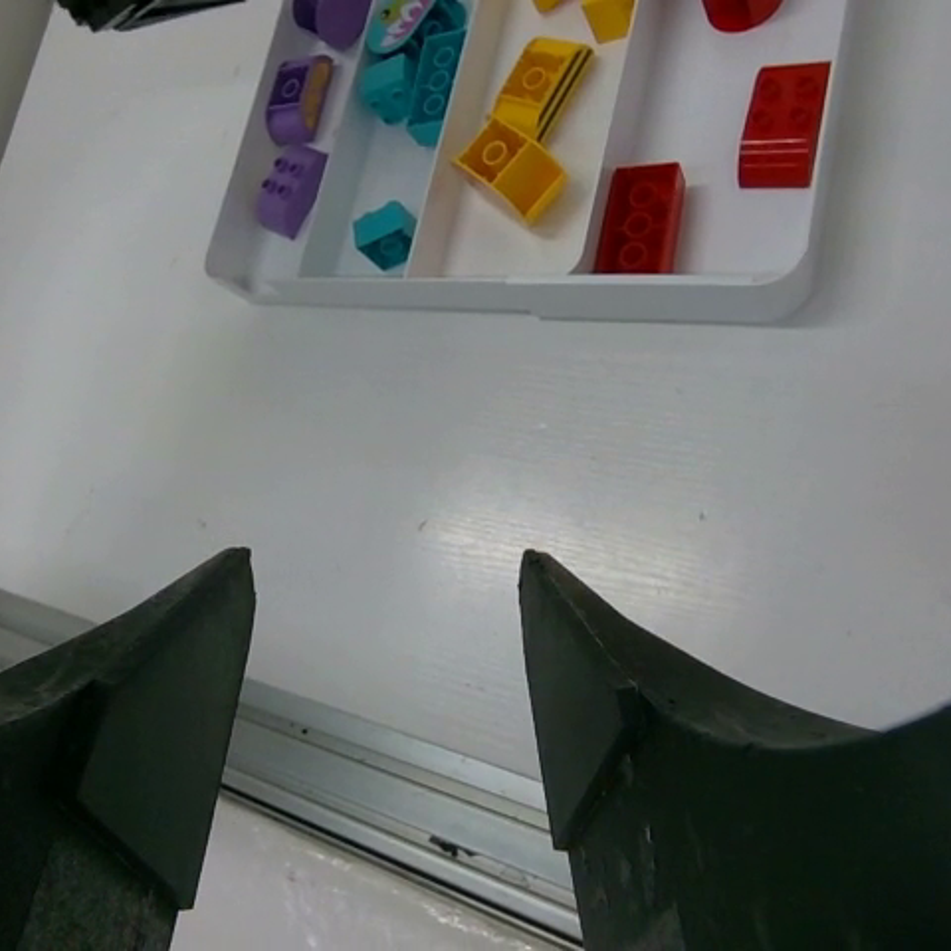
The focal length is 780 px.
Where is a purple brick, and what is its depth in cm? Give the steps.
Location: (288, 193)
Endpoints: (270, 229), (310, 148)
Span in the image = √((310 - 270)² + (229 - 148)²) = 90 px
Actual span ≈ 5.9 cm
Distance = focal length × actual span / span in the image = 780 × 5.9 / 90 = 51.1 cm
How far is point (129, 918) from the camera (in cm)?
8.8
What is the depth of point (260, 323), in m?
0.524
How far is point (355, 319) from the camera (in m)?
0.484
